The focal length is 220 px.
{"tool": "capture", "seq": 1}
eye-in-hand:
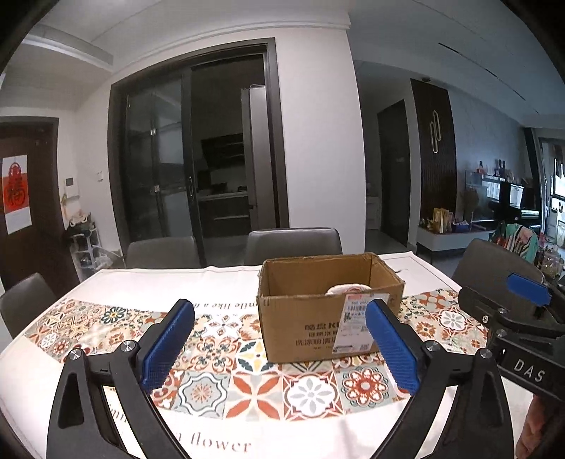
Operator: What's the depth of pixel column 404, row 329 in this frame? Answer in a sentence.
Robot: Pixel column 404, row 329 is at a depth of 0.081 m.
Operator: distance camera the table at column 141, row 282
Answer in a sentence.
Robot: Looking through the camera, the table at column 141, row 282 is about 0.689 m away.
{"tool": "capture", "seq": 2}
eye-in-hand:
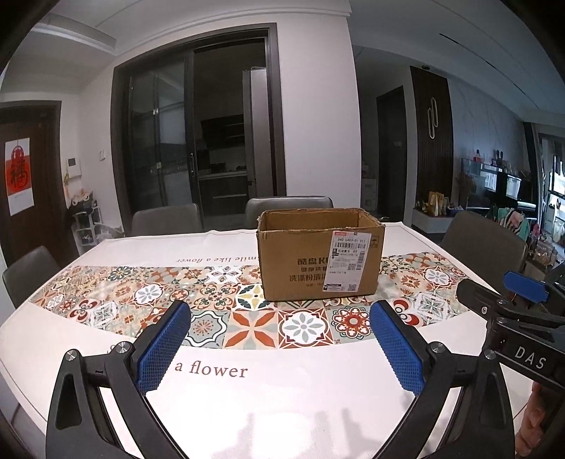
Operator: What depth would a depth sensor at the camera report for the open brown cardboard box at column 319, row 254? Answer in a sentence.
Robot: From the viewpoint of this photo, the open brown cardboard box at column 319, row 254 is 0.382 m away.
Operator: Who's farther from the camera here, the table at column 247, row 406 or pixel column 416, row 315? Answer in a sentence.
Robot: Measured from the camera, the farther of the table at column 247, row 406 and pixel column 416, row 315 is pixel column 416, row 315.
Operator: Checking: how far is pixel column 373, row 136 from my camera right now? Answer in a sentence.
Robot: The camera sees pixel column 373, row 136 at a depth of 3.306 m.
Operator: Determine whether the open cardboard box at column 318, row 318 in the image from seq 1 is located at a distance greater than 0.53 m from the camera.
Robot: no
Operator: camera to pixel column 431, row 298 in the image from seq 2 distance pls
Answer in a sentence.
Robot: Pixel column 431, row 298 in the image from seq 2 is at a depth of 0.376 m.
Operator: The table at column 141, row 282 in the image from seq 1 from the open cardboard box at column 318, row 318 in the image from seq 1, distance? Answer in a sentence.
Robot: The distance from the table at column 141, row 282 in the image from seq 1 to the open cardboard box at column 318, row 318 in the image from seq 1 is 0.692 m.
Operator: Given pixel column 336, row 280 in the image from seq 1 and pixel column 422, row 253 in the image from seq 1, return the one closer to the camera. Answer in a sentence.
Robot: Looking at pixel column 336, row 280 in the image from seq 1 and pixel column 422, row 253 in the image from seq 1, the camera sits closer to pixel column 336, row 280 in the image from seq 1.
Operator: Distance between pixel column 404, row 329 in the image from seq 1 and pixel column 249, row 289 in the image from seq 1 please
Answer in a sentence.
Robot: Going straight from pixel column 404, row 329 in the image from seq 1 to pixel column 249, row 289 in the image from seq 1 covers 0.580 m.
